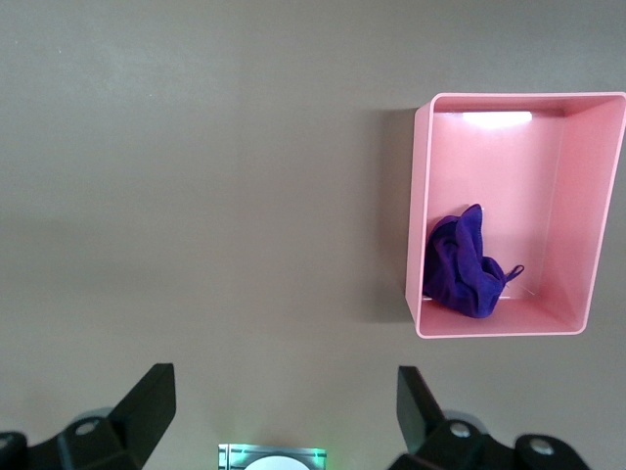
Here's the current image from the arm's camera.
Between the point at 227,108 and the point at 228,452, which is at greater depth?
point at 228,452
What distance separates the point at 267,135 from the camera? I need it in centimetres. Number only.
54.6
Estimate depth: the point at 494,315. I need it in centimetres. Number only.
56.3
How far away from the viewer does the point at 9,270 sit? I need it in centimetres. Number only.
58.9
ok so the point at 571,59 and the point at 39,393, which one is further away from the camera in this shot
point at 39,393
